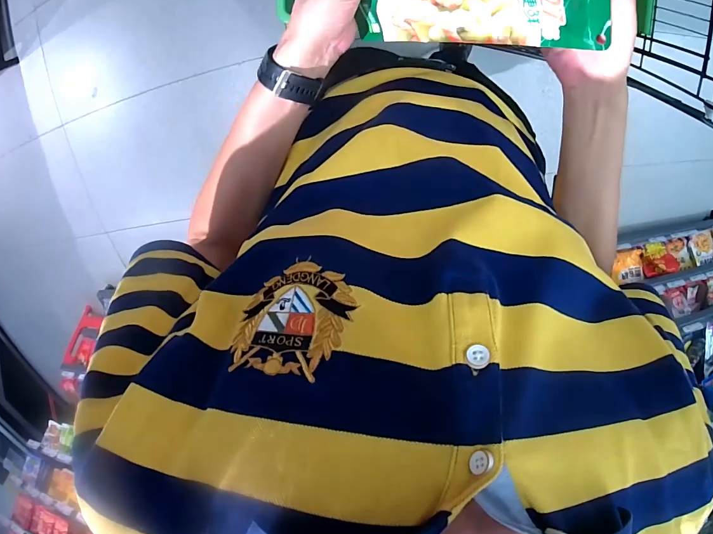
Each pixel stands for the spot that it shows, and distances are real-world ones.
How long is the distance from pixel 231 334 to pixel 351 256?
0.079m

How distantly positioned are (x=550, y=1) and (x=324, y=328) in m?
0.269

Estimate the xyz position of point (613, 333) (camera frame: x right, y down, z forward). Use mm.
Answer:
(152, 45, 198)

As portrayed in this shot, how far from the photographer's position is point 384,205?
274 mm

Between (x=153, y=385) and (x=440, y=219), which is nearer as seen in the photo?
(x=153, y=385)

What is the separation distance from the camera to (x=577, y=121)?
0.278 meters

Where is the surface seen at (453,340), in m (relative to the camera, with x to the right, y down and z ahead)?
(0.043, 0.034, 0.172)

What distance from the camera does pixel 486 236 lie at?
0.703 feet

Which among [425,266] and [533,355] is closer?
[533,355]

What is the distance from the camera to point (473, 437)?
14.6cm

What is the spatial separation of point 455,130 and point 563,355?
193mm

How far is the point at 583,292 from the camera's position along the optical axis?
218 millimetres

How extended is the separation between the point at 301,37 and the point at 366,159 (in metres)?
0.114

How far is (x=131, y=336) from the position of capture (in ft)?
0.723

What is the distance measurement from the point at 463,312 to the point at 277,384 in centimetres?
9.3

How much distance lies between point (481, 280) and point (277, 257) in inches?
4.53

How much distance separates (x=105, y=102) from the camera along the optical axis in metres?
1.299

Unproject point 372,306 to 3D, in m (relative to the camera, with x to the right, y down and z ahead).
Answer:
(0.008, 0.019, 0.190)

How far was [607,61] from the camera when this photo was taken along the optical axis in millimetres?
214

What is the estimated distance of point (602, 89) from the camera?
9.51 inches
